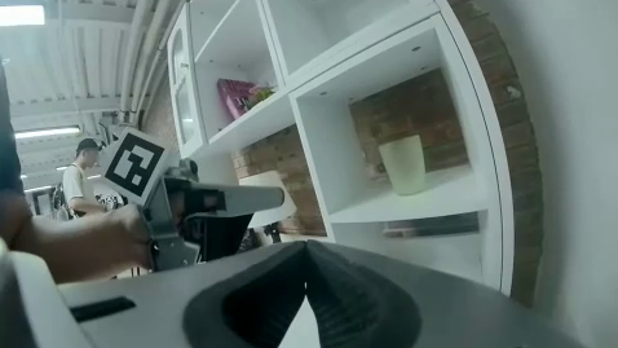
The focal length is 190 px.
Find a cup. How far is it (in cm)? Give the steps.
Pixel: (401, 163)
Endpoints: (386, 172), (425, 161)
Size in the image = √((425 - 386)² + (172 - 161)²) = 41 px
Physical size ≈ 7.0 cm
Depth = focal length × physical size / size in the image = 190 × 7.0 / 41 = 32.4 cm
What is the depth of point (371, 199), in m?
0.366
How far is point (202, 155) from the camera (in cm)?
77.4
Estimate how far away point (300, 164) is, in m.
0.782
